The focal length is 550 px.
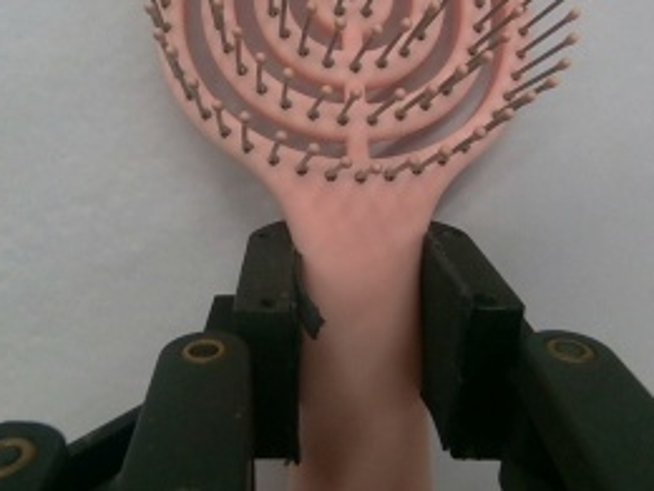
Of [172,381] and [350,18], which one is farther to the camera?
[350,18]

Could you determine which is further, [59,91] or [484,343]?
[59,91]

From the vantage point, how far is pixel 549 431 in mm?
64

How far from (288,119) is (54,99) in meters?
0.056

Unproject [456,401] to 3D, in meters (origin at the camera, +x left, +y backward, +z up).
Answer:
(-0.018, -0.077, -0.022)

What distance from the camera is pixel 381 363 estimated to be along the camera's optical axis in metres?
0.087

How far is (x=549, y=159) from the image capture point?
119 mm

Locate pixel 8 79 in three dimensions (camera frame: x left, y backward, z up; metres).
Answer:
(0.065, -0.109, 0.034)

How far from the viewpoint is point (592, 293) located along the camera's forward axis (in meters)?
0.121

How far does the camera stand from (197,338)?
0.242ft

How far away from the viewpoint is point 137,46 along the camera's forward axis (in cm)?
11.1

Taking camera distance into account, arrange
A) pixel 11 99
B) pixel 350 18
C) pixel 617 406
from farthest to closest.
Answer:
pixel 11 99
pixel 350 18
pixel 617 406

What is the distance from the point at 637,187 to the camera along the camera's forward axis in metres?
0.121

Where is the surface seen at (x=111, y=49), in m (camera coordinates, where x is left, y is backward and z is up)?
(0.044, -0.111, 0.040)

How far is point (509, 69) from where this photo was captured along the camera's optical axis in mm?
91

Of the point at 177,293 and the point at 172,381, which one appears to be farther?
the point at 177,293

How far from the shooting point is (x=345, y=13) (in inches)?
3.39

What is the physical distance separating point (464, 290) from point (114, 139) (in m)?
0.076

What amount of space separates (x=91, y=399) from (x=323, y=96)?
76mm

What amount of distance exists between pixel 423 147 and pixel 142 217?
0.058 m

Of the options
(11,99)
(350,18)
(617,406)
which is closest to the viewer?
(617,406)

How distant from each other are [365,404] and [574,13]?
0.092m
